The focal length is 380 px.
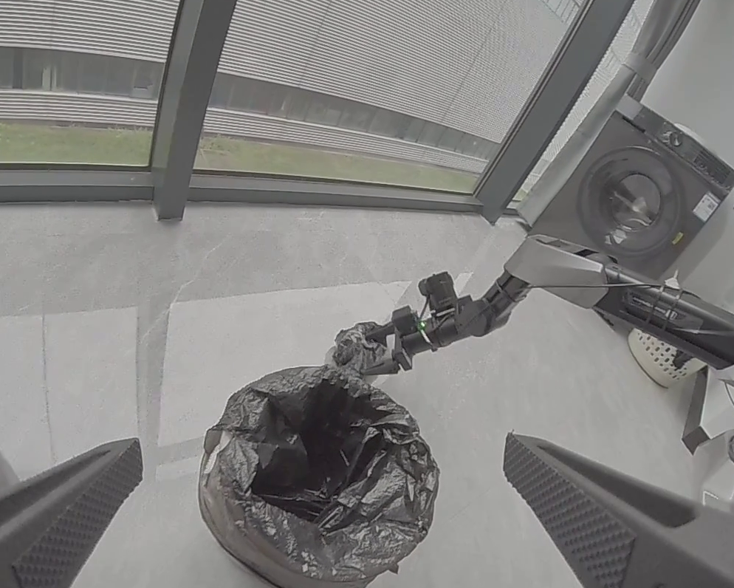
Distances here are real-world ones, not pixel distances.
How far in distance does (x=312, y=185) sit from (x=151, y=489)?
96.2 centimetres

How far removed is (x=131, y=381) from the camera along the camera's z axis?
0.549 meters

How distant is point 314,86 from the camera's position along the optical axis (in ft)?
3.096

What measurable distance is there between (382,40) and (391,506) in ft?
3.544

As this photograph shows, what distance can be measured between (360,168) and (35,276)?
40.43 inches

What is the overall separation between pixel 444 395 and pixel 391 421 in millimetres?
457

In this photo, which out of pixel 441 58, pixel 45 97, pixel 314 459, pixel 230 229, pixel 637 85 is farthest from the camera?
pixel 637 85

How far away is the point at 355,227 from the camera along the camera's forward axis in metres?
1.195

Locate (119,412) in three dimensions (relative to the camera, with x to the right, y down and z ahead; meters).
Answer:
(-0.373, 0.192, 0.508)

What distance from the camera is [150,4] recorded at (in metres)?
0.575

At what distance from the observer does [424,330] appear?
0.633 metres

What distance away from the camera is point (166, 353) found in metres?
0.617

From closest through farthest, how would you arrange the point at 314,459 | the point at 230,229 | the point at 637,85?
the point at 314,459 < the point at 230,229 < the point at 637,85

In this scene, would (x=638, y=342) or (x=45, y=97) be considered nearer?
(x=45, y=97)

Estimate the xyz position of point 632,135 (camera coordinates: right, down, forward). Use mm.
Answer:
(1093, -603, 1317)

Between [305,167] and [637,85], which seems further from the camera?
[637,85]

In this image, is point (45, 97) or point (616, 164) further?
point (616, 164)

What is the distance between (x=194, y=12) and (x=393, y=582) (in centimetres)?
104.2

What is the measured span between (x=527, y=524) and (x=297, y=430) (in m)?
0.585

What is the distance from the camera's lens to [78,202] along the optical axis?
73.8 cm

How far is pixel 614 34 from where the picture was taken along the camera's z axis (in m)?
1.183

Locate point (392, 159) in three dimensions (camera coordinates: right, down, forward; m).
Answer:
(0.099, -0.481, 1.336)

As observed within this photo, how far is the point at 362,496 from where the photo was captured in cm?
38.7
